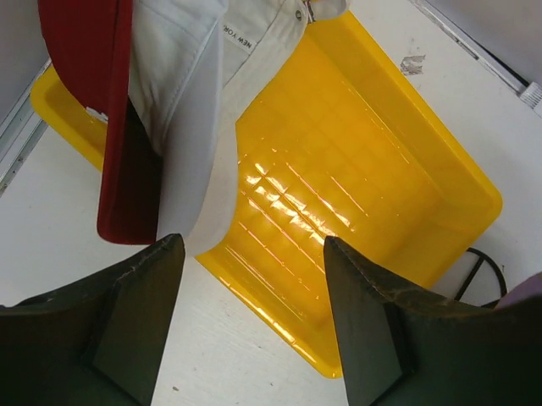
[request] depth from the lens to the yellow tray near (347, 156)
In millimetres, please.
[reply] about 358 millimetres
